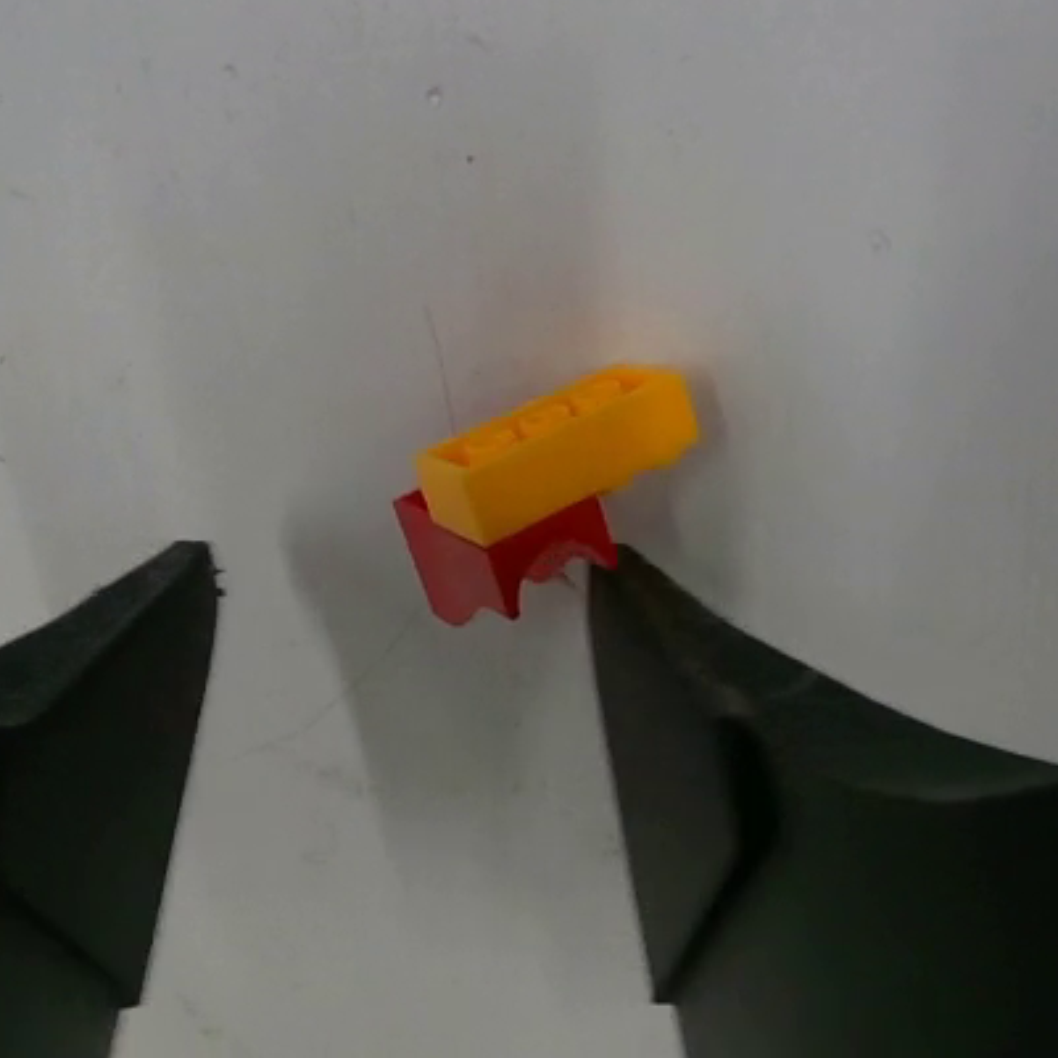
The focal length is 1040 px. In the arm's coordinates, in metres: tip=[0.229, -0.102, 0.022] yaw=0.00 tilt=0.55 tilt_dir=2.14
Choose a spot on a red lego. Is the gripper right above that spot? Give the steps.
Red lego: at (465, 576)
Spot straight below the gripper: (399, 557)
Error right in the image: about 0.013 m
Error up in the image: about 0.005 m
Image right, in the arm's axes = (cos(yaw), sin(yaw)) = (cos(0.00), sin(0.00)) = (1.000, 0.000)
Image up, in the arm's axes = (-sin(yaw), cos(yaw)) = (0.000, 1.000)
Move = error right * image right + error up * image up = 0.013 * (1.000, 0.000) + 0.005 * (0.000, 1.000) = (0.013, 0.005) m
New position = tip + move = (0.229, -0.102) + (0.013, 0.005) = (0.242, -0.097) m
Distance to move = sqrt(0.013^2 + 0.005^2) = 0.014 m
Lined up (within 0.02 m)? 0.014 < 0.02, so yes
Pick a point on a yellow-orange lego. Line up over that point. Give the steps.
Yellow-orange lego: at (565, 449)
Spot straight below the gripper: (399, 557)
Error right in the image: about 0.025 m
Error up in the image: about 0.025 m
Image right, in the arm's axes = (cos(yaw), sin(yaw)) = (cos(0.00), sin(0.00)) = (1.000, 0.000)
Image up, in the arm's axes = (-sin(yaw), cos(yaw)) = (0.000, 1.000)
Move = error right * image right + error up * image up = 0.025 * (1.000, 0.000) + 0.025 * (0.000, 1.000) = (0.025, 0.025) m
New position = tip + move = (0.229, -0.102) + (0.025, 0.025) = (0.254, -0.077) m
Distance to move = sqrt(0.025^2 + 0.025^2) = 0.035 m
Already lined up (within 0.02 m)? 0.035 >= 0.02, so no
